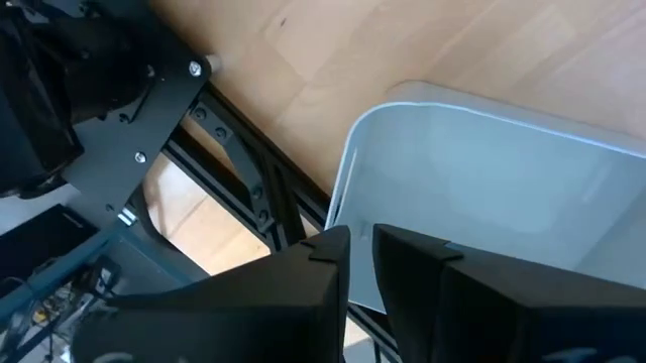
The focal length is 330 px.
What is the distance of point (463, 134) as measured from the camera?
20.9cm

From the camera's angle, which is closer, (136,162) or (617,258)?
(617,258)

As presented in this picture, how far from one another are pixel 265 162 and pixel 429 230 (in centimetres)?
13.4

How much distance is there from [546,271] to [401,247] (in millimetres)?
32

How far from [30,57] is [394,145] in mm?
205

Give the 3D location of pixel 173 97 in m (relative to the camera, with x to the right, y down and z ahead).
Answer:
(-0.108, -0.061, 0.229)

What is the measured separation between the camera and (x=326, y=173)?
259 millimetres

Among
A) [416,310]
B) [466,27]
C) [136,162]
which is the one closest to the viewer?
[416,310]

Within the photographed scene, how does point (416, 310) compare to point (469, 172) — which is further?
point (469, 172)

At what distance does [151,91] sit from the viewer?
0.23 metres

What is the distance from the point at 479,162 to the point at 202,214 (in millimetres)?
243

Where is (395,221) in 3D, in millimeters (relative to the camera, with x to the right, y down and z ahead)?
(54, 29, 254)

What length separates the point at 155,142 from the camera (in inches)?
9.93

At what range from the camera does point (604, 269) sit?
0.717 feet

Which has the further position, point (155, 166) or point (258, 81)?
point (155, 166)

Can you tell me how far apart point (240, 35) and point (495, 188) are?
0.20 m

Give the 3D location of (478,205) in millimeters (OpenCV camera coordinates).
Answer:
(108, 15, 228)

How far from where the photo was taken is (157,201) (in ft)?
1.06

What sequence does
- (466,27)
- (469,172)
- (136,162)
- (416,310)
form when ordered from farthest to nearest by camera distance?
(136,162)
(469,172)
(466,27)
(416,310)

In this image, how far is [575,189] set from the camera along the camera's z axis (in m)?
0.20

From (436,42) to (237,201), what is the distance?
180 millimetres

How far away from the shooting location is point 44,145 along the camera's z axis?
6.22 inches

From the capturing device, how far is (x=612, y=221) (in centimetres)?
20.4
